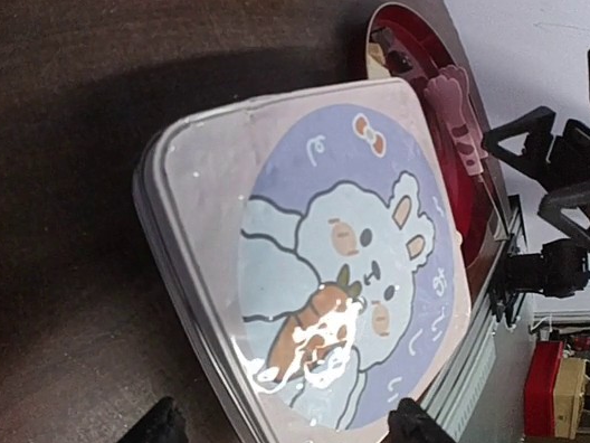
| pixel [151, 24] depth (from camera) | 0.181 meters. |
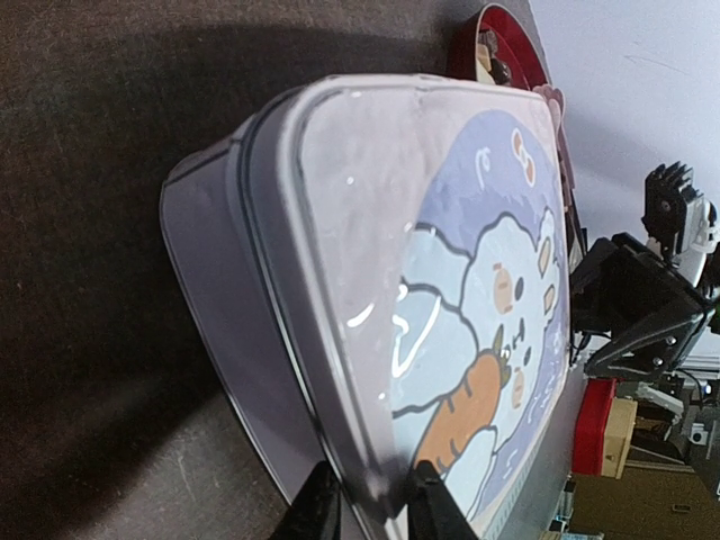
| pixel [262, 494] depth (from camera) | 0.127 meters. |
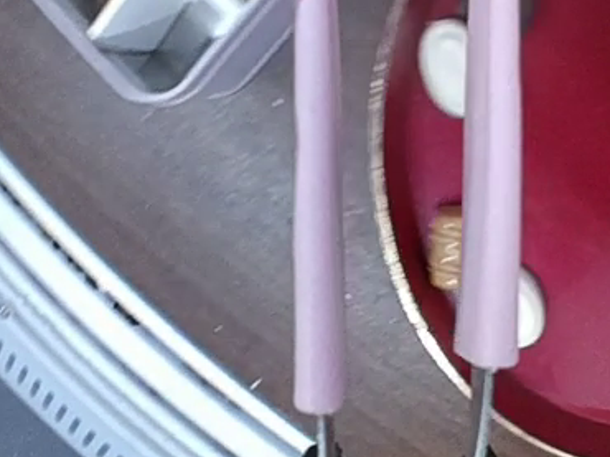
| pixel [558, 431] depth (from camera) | 0.222 meters. |
